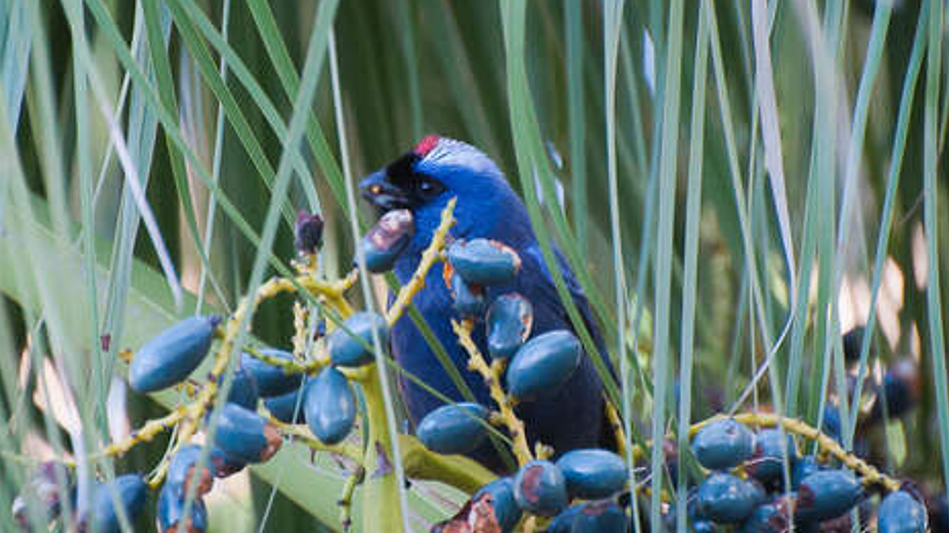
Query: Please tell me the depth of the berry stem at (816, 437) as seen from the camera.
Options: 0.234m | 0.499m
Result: 0.499m
